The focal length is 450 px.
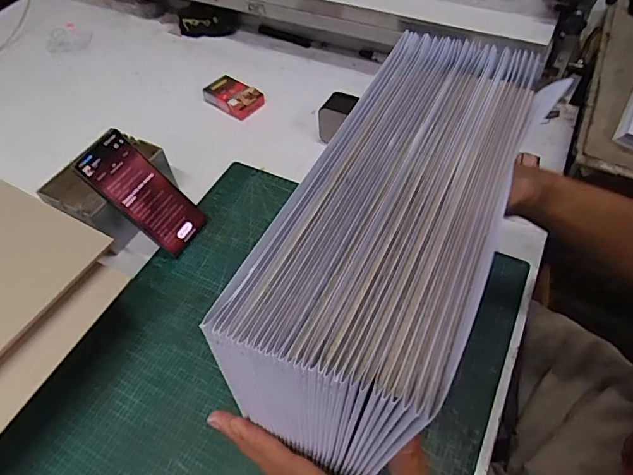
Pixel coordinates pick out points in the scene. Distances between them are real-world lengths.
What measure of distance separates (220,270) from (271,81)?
41.9cm

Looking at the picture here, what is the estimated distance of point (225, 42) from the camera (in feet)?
3.124

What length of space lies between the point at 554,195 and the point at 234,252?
1.254ft

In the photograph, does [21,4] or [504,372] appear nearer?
[504,372]

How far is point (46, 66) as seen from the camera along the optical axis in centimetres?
93.5

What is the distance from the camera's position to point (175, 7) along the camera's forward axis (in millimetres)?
1029

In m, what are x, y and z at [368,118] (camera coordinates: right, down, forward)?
(0.030, -0.069, 0.261)

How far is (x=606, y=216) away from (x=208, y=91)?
649 millimetres

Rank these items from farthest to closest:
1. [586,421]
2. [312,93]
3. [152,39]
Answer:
[152,39] > [312,93] > [586,421]

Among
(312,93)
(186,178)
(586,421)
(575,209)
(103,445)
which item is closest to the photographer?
(575,209)

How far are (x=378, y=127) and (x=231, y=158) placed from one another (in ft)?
1.633

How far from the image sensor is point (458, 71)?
0.284 m

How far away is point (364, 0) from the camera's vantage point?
861mm

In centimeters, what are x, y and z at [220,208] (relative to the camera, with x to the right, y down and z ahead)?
(-13.9, -4.1, 65.2)

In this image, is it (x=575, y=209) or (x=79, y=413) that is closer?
(x=575, y=209)

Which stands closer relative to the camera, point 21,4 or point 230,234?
point 230,234

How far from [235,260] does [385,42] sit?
1.574 ft

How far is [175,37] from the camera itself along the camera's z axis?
98.3 cm

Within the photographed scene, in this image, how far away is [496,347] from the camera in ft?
1.639

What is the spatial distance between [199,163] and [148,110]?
0.688ft

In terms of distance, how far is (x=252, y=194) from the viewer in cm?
66.4

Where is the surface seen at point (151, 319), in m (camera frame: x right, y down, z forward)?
(-0.199, 0.099, 0.549)

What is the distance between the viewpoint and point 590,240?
0.428 meters
